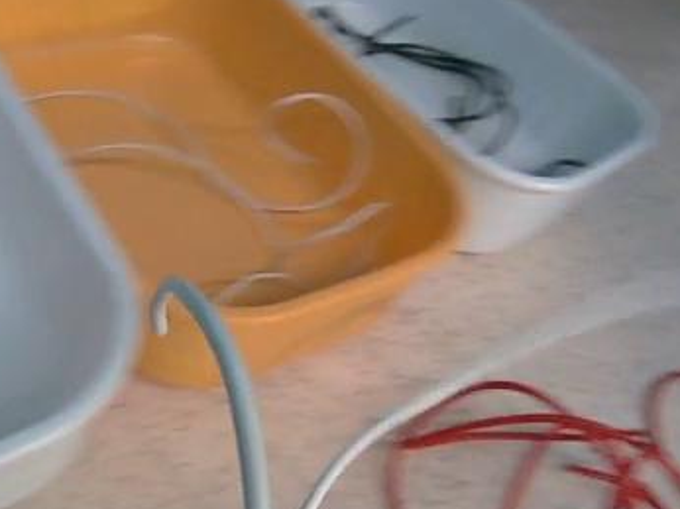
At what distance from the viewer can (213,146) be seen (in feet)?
1.282

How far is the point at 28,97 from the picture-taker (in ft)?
1.195

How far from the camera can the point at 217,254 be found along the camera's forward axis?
339 mm

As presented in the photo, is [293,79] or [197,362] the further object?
[293,79]

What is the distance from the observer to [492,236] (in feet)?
1.293

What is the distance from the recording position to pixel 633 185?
0.521 m

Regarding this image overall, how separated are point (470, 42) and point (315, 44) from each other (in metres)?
0.169

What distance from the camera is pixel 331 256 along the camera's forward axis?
362 mm

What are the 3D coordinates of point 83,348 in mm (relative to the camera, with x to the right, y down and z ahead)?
(-85, 31, 244)

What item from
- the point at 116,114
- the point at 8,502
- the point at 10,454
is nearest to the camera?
the point at 10,454

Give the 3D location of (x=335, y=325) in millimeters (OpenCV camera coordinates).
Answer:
(-2, 27, 293)

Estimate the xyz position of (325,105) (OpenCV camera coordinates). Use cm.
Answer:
(-0.8, -7.2, 37.8)

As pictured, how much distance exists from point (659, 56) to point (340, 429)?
526 mm

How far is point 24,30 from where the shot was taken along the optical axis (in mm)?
378

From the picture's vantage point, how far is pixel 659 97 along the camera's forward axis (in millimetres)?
630

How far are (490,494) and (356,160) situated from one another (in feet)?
0.529

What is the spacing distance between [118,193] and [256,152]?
8.3 cm

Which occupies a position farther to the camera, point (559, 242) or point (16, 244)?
point (559, 242)

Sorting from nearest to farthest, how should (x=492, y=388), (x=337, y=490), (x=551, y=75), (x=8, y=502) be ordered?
(x=8, y=502)
(x=337, y=490)
(x=492, y=388)
(x=551, y=75)

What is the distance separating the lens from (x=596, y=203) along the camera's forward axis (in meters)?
0.490

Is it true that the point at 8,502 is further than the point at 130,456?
No

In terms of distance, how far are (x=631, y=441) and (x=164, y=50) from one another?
0.312m

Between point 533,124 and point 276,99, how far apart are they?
0.177 meters
